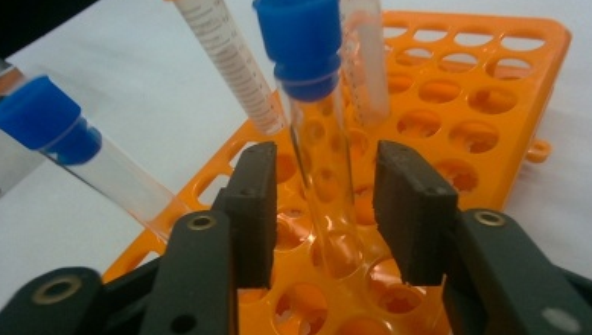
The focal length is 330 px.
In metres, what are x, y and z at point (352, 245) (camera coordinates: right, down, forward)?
(0.019, 0.026, 0.111)

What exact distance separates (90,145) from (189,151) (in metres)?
0.169

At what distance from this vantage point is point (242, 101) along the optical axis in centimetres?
15.3

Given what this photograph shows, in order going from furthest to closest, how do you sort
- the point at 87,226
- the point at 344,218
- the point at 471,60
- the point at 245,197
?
the point at 87,226
the point at 471,60
the point at 344,218
the point at 245,197

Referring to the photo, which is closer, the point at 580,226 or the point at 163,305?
the point at 163,305

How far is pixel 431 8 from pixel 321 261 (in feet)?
0.857

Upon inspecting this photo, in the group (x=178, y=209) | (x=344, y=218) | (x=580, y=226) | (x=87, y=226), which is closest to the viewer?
(x=344, y=218)

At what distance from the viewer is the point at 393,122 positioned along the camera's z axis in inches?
5.78

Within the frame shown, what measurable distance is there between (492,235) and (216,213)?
57 mm

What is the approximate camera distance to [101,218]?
0.235 metres

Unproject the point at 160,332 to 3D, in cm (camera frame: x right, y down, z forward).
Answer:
(-1.9, 2.3, 4.6)

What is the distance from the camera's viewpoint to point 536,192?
158 mm

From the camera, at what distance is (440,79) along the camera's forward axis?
0.515ft

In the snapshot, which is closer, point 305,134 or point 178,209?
point 305,134

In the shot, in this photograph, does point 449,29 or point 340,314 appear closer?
point 340,314

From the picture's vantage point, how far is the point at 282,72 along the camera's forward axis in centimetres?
6.8

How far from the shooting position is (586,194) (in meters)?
0.151

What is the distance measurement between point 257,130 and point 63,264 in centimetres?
16.4

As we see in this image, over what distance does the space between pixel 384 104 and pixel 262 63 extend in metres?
0.192

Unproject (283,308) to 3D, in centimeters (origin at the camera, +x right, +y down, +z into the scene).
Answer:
(-0.4, 4.8, 11.2)

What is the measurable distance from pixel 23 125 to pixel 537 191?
0.656 feet

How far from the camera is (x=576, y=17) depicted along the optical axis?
225 millimetres

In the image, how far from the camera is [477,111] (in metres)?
0.137
